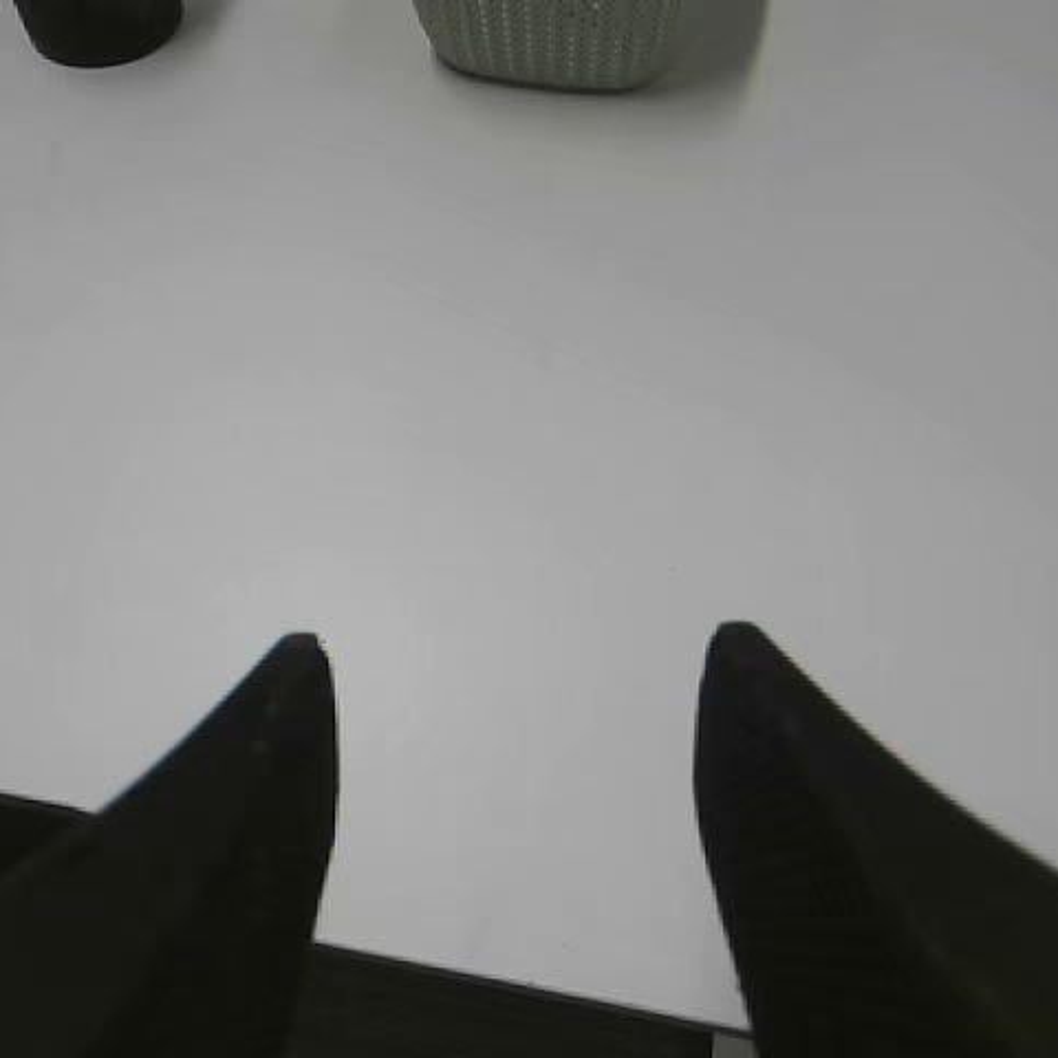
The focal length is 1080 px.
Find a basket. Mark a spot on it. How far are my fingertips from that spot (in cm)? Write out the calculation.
Where the fingertips would meet: at (521, 715), depth ~ 12.1 cm
Basket: at (578, 45), depth ~ 48.8 cm
Forward = object depth - fingertip depth = 48.8 - 12.1 = 36.7 cm
Right of the fingertips ~ 2.2 cm
Down from the fingertips ~ -22.5 cm
Distance = sqrt(forward**2 + right**2 + down**2) = sqrt(36.7**2 + 2.2**2 + (-22.5)**2) = 43.1 cm
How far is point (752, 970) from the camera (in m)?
0.103
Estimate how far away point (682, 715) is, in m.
0.352
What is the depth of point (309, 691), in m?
0.105
